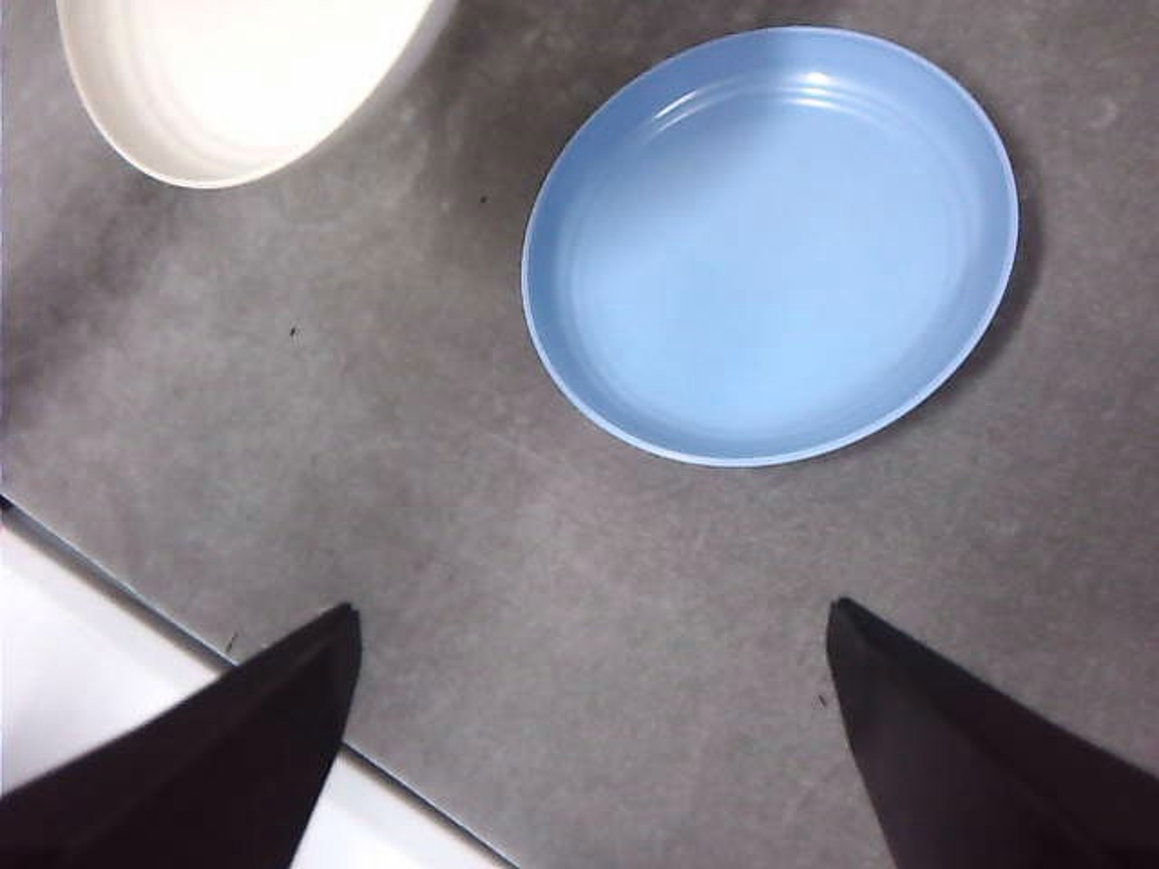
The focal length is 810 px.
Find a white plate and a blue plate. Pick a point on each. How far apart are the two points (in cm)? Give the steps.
White plate: pixel (236, 84), depth ≈ 33.6 cm
Blue plate: pixel (772, 247), depth ≈ 35.4 cm
Offset across the image ≈ 23.2 cm
Depth offset = 35.4 - 33.6 = 1.8 cm
Total distance = sqrt(offset across the image^2 + depth offset^2) = sqrt(23.2^2 + 1.8^2) = 23.3 cm
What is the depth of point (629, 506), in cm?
34.3
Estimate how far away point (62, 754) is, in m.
0.391
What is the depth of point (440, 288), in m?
0.407
